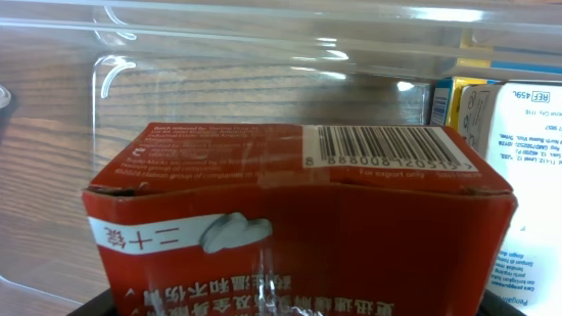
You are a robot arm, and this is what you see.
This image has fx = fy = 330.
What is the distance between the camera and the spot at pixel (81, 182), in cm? Estimated at 23.0 cm.
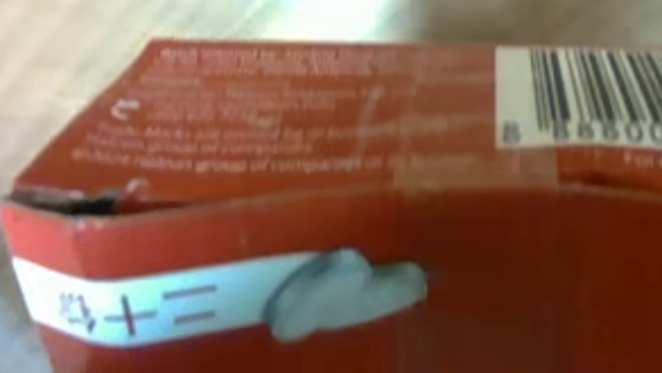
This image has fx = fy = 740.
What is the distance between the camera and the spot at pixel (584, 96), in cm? Estimated at 6.3 cm.
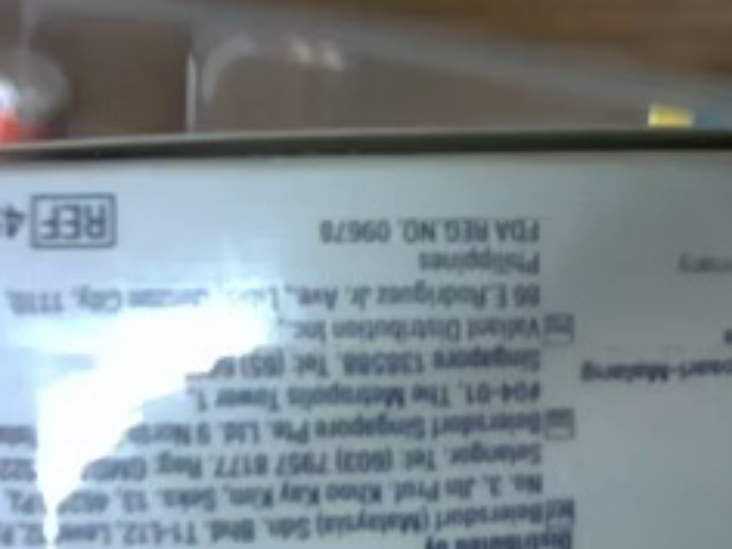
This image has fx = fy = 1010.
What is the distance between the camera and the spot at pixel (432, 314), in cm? Estimated at 5.5 cm.
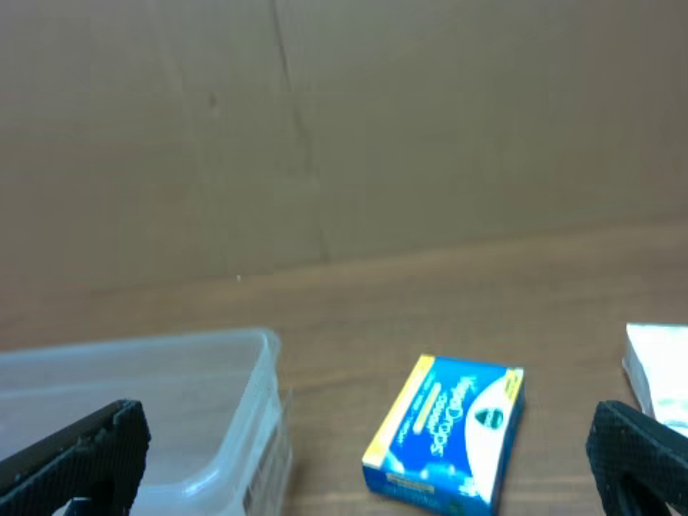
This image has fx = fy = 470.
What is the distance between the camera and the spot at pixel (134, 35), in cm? Estimated at 55.1 cm.
